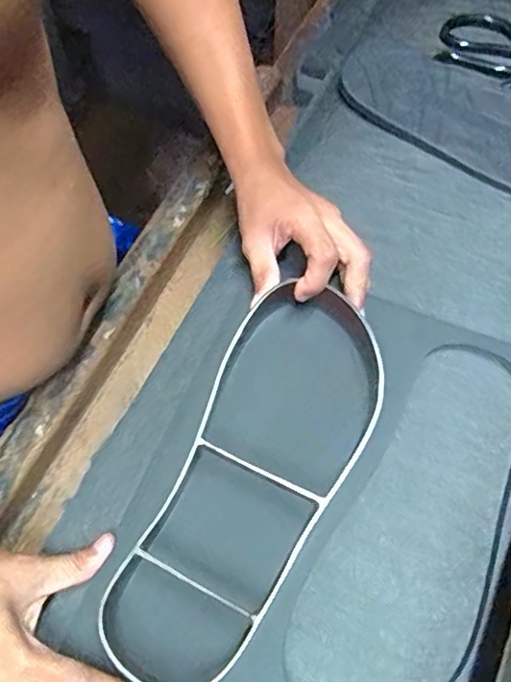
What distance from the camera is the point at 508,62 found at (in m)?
0.585

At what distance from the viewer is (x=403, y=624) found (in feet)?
1.234

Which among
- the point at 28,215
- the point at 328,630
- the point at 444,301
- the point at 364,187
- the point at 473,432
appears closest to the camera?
the point at 28,215

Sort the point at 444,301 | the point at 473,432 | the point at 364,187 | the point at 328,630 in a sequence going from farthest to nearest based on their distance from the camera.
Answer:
the point at 364,187
the point at 444,301
the point at 473,432
the point at 328,630

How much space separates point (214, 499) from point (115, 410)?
153 millimetres

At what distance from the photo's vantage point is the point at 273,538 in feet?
1.279

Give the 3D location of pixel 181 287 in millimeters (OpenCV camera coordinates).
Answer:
(-74, -52, 556)

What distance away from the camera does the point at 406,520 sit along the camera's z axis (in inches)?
15.96

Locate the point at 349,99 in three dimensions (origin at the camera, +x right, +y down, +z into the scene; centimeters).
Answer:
(9.3, -23.9, 56.4)

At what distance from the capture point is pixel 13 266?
0.340 m

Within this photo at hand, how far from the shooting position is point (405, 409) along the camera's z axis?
0.444 metres

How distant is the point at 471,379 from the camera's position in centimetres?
44.9

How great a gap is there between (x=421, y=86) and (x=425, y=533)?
422 mm

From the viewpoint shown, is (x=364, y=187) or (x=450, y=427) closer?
(x=450, y=427)

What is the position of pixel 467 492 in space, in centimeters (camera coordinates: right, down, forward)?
(15.7, 11.2, 41.4)

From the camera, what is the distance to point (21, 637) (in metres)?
0.331

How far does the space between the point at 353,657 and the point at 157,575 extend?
142mm

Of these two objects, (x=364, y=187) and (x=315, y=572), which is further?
(x=364, y=187)

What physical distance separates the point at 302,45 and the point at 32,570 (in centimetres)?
64.4

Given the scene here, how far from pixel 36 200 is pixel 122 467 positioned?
20.2cm

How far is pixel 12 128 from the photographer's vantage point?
298mm

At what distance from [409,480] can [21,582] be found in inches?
10.91
